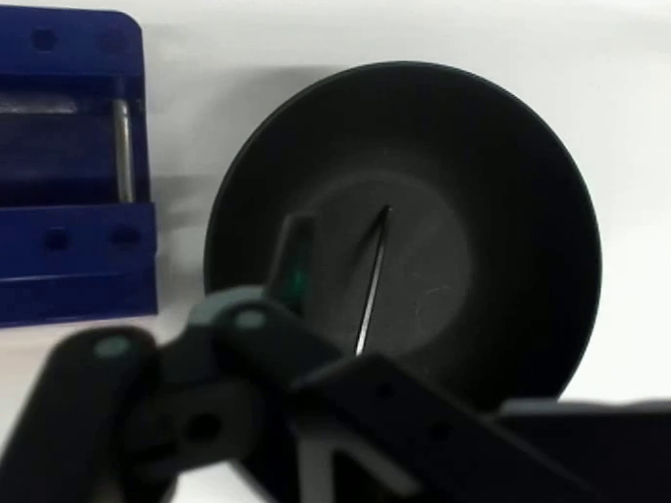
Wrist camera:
Query: Farther one, the surface at 15,390 or the surface at 318,450?
a: the surface at 15,390 b: the surface at 318,450
Result: a
Query: Guess how far the shaft at 370,297 is from the lens.
a: 21 in b: 14 in
Result: b
Query: So how far away from us is the surface at 628,271 in this picture?
a: 31 in b: 15 in c: 22 in
Result: b
Query: Is the bowl at 530,188 more distant from the camera than 7 in?
a: No b: Yes
Result: b
Query: Give me the range from the camera to the surface at 417,422.
a: 6 in b: 5 in c: 3 in
Result: c
Query: closest to cam between the surface at 162,77 and the surface at 95,232?
a: the surface at 95,232 b: the surface at 162,77
Result: a
